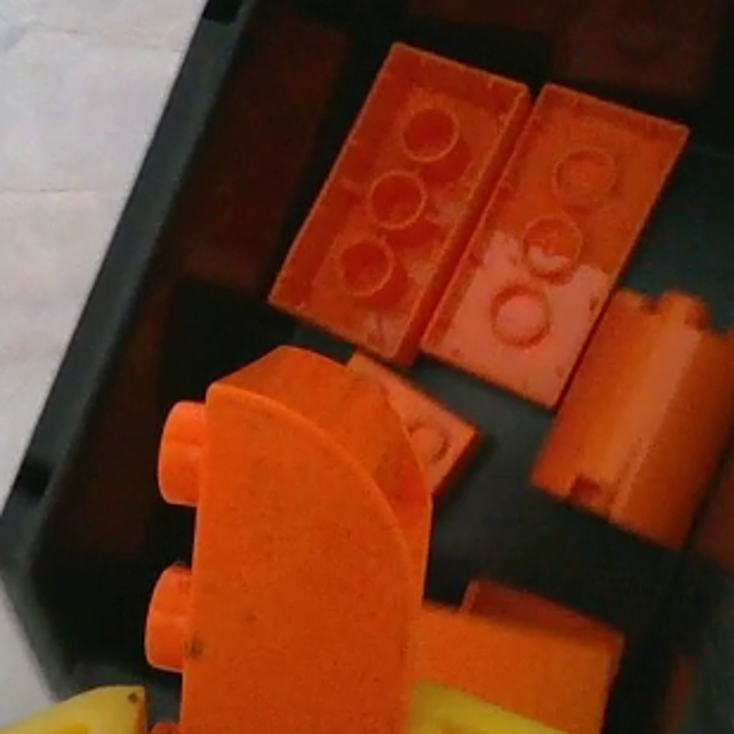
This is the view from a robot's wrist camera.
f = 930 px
Question: Based on the image, is the orange curved brick located at (661, 391) less than 1.2 centimetres across?
Answer: No

Question: I'm curious, is the block located at (593, 162) narrower than 1 centimetre?
Answer: No

Question: If you start at the block located at (593, 162) and move toward the orange curved brick located at (661, 391) in the picture, do you go down or up?
Answer: down

Question: Which way should someone move the orange curved brick located at (661, 391) so it appears centred left-to-right in the photo, with the camera unchanged?
Answer: left

Question: Does the block located at (593, 162) need to be pushed right or left to be horizontally centred in the photo?
Answer: left

